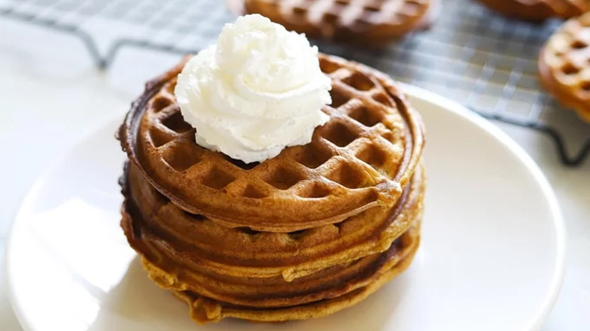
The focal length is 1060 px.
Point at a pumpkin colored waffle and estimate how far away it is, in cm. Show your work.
Position in the image: (277, 204)
Endpoints: (122, 227), (424, 184)
Span in pixels = sqrt((424 - 122)**2 + (227 - 184)**2) = 305 px
Physical span ~ 10.3 cm
Depth = focal length * physical span / span in pixels = 1060 * 10.3 / 305 = 35.8 cm
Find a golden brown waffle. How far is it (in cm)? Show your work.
Position in the image: (293, 175)
Endpoints: (137, 164), (420, 148)
Span in pixels = sqrt((420 - 137)**2 + (164 - 148)**2) = 283 px
Physical span ~ 9.5 cm
Depth = focal length * physical span / span in pixels = 1060 * 9.5 / 283 = 35.6 cm
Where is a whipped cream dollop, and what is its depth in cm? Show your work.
Position in the image: (254, 90)
Endpoints: (181, 112), (321, 70)
Span in pixels = sqrt((321 - 181)**2 + (112 - 70)**2) = 146 px
Physical span ~ 4.8 cm
Depth = focal length * physical span / span in pixels = 1060 * 4.8 / 146 = 34.8 cm
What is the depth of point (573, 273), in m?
0.41
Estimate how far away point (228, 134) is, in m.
0.35
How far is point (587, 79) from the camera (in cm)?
46.0
